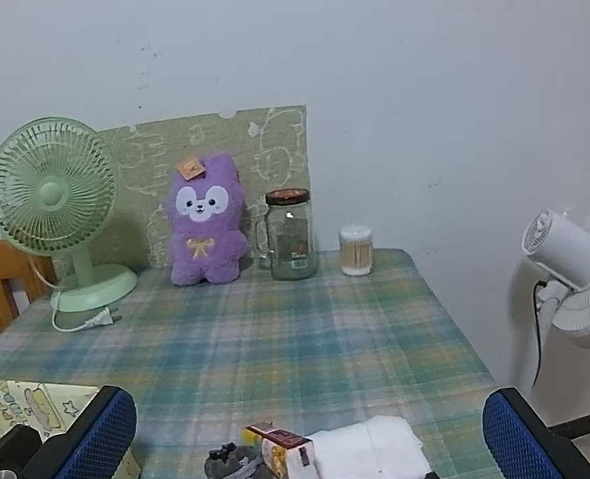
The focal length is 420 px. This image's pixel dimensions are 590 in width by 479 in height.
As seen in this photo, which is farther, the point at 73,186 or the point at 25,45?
the point at 25,45

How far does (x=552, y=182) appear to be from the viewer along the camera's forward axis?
2.512ft

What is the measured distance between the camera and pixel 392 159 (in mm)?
751

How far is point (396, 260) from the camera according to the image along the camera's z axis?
0.727 metres

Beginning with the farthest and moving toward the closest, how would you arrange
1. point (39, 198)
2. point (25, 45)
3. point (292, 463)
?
point (25, 45) → point (39, 198) → point (292, 463)

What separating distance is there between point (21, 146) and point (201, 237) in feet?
1.085

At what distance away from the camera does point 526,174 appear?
76.0cm

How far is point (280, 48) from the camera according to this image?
687mm

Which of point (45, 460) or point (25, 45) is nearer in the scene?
point (45, 460)

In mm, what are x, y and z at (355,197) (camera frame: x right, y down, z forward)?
(112, -78, 771)

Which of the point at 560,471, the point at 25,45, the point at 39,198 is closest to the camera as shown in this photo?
the point at 560,471

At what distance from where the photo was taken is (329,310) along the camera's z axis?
22.53 inches

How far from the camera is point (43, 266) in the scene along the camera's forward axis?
30.02 inches

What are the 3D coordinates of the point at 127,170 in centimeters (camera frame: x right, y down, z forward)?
(-31.7, -13.4, 74.2)

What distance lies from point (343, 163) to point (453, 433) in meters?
0.530

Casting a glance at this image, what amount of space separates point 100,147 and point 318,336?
421 mm

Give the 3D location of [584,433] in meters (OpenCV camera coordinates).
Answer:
(0.962, 0.626, 1.029)

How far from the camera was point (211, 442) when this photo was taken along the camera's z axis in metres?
0.345

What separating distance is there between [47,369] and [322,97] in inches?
24.35

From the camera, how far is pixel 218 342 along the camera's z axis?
516mm

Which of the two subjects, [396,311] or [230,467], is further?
[396,311]

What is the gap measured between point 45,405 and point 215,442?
0.517 ft

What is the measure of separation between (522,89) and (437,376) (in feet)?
2.029
